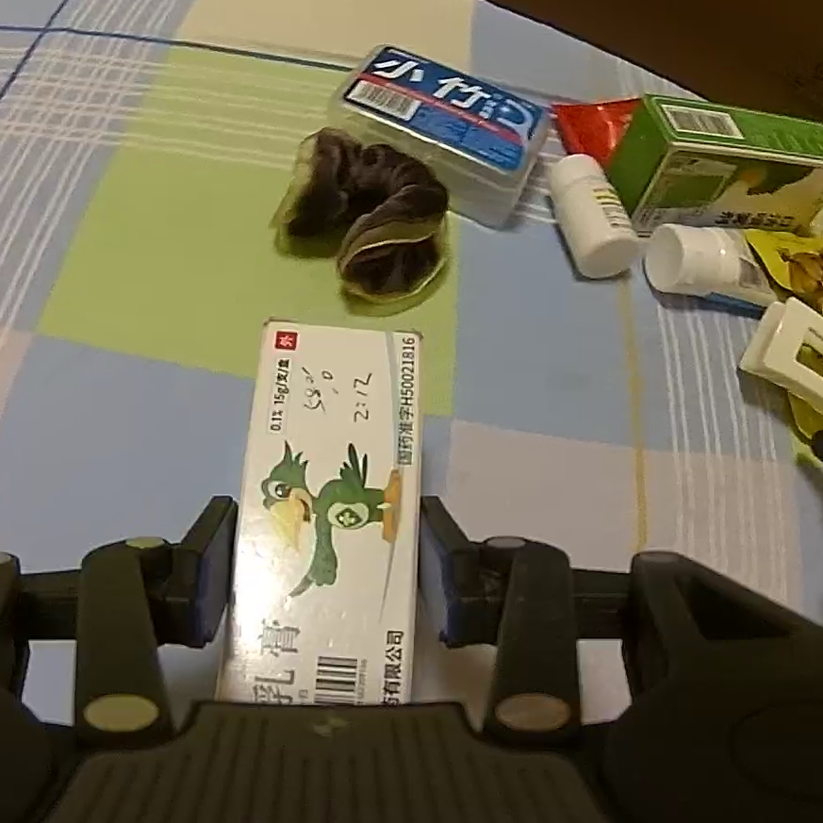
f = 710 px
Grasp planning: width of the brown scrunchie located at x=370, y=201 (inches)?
2.4
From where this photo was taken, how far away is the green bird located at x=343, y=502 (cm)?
14.0
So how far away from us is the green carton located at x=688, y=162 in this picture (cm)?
24.6
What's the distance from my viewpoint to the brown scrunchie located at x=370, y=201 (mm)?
249
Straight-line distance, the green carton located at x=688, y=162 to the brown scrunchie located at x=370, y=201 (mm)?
129
